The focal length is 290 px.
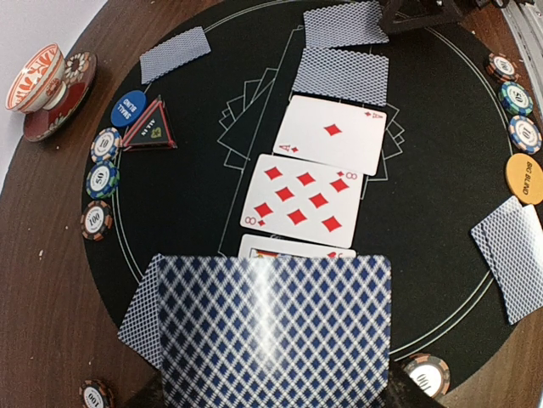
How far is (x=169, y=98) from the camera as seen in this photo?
269 mm

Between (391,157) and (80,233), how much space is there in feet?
1.000

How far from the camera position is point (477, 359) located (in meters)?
0.160

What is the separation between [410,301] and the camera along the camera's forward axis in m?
0.182

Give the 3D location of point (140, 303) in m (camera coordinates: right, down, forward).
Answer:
(-0.115, 0.075, 0.210)

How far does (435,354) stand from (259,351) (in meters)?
0.171

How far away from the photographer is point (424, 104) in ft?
0.728

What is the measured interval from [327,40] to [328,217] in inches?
7.38

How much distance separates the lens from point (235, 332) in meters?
0.064

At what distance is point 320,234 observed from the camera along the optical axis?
20.6cm

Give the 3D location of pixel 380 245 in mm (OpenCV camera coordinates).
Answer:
(74, 23, 197)

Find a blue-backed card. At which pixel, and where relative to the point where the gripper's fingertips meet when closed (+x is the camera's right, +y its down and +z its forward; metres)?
(276, 331), offset (-0.002, -0.024, -0.028)

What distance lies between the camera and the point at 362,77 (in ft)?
0.784

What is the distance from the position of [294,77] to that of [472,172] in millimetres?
181

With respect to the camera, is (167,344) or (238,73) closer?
(167,344)

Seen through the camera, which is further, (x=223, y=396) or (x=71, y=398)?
(x=71, y=398)

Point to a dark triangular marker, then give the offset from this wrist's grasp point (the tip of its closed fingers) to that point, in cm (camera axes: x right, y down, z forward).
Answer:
(151, 127), offset (-12.7, -13.6, 16.2)

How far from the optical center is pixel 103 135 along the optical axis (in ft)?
0.852

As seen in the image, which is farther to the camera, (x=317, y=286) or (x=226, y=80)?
(x=226, y=80)
